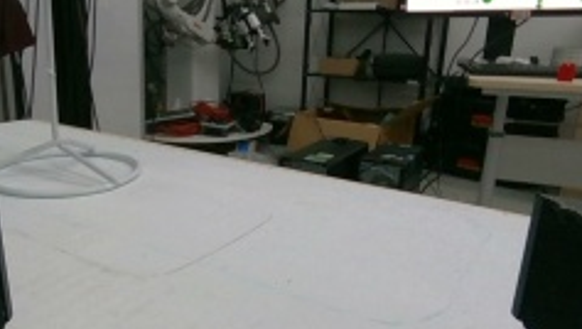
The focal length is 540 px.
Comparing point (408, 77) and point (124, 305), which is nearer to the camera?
point (124, 305)

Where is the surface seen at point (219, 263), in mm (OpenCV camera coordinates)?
(-41, 57, 301)

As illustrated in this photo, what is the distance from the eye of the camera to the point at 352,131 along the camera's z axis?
266.5 centimetres

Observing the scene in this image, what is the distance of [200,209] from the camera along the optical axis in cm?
38.6

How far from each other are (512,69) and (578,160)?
45.6cm

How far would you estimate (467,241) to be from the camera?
357mm

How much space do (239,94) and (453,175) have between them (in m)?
1.51

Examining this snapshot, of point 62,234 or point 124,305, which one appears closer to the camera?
point 124,305

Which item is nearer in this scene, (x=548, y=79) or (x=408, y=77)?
(x=548, y=79)

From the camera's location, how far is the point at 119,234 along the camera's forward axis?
0.33 metres

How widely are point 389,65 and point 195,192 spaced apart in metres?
2.79

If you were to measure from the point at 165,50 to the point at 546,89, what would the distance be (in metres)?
2.38

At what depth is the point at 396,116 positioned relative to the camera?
8.942 feet

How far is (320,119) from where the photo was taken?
2784mm

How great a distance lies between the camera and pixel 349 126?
2.67 metres

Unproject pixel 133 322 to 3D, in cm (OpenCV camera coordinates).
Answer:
(-7.2, 7.3, 23.4)

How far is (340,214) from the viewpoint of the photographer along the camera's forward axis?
1.282ft

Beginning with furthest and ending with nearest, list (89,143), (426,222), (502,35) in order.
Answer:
(502,35) > (89,143) > (426,222)

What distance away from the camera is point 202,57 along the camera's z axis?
3341mm

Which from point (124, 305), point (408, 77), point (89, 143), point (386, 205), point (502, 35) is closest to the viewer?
point (124, 305)

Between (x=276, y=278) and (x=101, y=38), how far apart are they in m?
2.39

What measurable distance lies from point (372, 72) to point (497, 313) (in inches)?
117.18

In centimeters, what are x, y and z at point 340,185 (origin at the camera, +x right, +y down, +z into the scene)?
(3.9, 1.8, 46.1)
